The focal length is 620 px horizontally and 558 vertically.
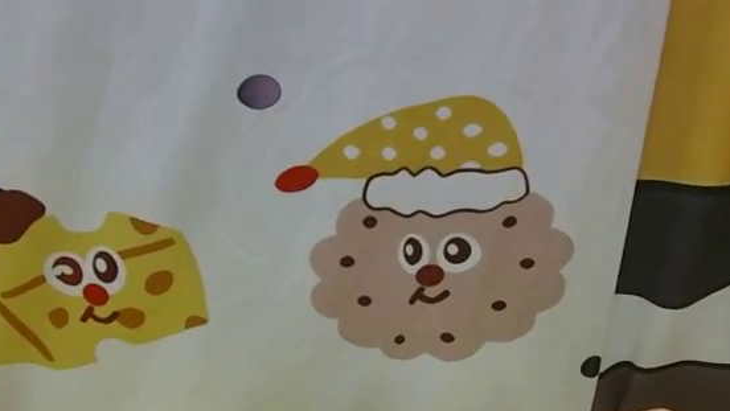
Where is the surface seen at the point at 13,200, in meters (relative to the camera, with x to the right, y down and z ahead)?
(-0.327, -0.003, 0.593)

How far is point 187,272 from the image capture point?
0.63 m

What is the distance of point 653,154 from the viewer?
604mm

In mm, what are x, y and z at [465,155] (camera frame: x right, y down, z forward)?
(93, -50, 583)

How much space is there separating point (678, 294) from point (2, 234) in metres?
0.69

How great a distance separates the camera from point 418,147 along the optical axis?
579 mm

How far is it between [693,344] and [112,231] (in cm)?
65.0

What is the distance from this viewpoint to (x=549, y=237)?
0.62 metres

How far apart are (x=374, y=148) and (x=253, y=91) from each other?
119 millimetres

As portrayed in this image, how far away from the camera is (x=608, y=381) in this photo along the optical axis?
2.280 ft

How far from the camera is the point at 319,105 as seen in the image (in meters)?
0.57

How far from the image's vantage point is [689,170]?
605 millimetres

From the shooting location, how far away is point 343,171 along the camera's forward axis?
1.919ft

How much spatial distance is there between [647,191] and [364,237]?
288 mm

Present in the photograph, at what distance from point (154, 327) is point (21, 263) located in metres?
0.14

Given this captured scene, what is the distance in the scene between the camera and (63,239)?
61.4 cm

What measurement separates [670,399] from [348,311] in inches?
15.85

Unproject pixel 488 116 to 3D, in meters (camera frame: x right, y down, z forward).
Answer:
(0.111, -0.087, 0.571)
